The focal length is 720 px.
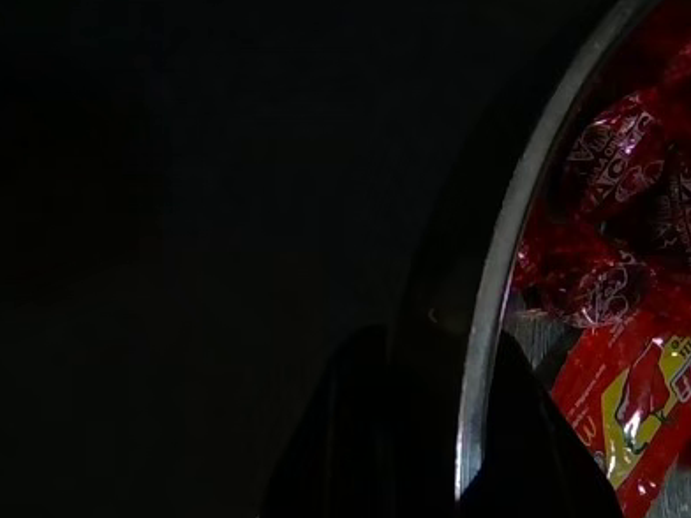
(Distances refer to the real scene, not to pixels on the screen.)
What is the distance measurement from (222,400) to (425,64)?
351mm

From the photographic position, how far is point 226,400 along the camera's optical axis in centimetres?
66.1

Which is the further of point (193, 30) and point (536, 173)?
point (193, 30)

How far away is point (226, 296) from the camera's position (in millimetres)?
629

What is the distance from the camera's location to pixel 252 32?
1.860ft

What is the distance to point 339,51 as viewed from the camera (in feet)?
1.93

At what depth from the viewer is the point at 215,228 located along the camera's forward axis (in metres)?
0.61

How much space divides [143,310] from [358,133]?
23.9cm

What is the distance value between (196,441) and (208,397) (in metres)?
0.04

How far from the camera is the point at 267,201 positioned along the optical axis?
2.004 feet

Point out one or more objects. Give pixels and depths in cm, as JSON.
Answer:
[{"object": "metal bowl", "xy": [496, 279], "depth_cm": 8.0}]

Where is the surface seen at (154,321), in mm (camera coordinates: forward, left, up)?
(619, 164, -53)

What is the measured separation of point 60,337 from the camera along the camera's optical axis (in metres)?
0.60

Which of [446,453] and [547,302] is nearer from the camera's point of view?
[446,453]

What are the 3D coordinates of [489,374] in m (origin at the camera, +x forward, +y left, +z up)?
(0.080, -0.016, -0.013)

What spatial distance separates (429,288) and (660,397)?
92mm

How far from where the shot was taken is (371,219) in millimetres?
640
